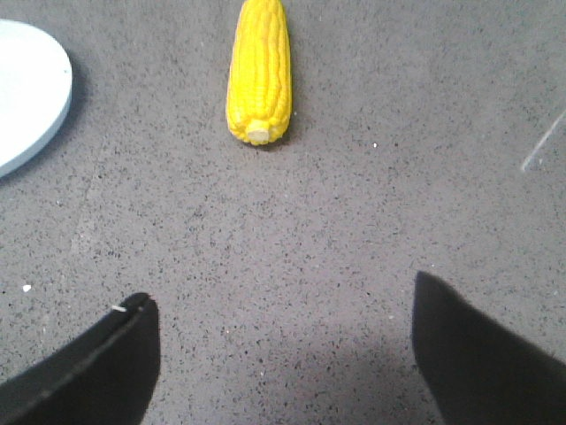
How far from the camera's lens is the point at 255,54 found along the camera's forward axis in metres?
0.343

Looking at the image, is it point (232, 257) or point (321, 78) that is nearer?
point (232, 257)

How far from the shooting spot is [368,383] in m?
0.263

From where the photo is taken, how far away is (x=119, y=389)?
9.1 centimetres

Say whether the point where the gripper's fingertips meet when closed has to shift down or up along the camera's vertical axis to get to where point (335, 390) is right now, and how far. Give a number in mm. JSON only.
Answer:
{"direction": "down", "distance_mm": 80}

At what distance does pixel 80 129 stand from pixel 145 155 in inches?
2.41

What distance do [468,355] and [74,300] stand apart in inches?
10.39

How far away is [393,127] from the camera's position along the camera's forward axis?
36.4 centimetres

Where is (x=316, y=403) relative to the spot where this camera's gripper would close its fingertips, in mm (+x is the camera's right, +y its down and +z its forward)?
(18, 86, 141)

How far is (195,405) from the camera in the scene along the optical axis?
10.10 inches

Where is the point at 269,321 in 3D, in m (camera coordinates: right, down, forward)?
(-0.007, 0.077, 0.281)

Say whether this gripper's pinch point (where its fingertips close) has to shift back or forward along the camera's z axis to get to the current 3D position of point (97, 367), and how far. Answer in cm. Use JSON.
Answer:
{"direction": "back", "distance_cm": 3.5}

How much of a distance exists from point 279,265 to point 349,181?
88mm

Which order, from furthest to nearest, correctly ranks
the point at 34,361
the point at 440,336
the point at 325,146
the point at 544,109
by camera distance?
the point at 544,109 → the point at 325,146 → the point at 34,361 → the point at 440,336

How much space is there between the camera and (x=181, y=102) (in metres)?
0.373

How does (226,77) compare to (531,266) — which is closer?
(531,266)

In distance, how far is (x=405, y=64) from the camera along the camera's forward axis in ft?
1.316

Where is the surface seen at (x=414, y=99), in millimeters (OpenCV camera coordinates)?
(116, -89, 379)

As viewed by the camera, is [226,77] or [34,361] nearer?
[34,361]

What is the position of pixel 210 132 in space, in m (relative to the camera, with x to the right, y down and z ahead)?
(-0.058, -0.057, 0.358)

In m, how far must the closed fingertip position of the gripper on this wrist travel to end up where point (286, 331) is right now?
0.169

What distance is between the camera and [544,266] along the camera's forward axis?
302mm

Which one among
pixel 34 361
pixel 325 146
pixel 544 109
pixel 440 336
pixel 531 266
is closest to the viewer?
pixel 440 336

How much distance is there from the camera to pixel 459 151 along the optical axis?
0.351 m

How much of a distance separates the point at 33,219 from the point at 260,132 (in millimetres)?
174

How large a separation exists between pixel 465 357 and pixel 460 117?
32.1 centimetres

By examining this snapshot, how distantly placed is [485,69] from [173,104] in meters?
0.281
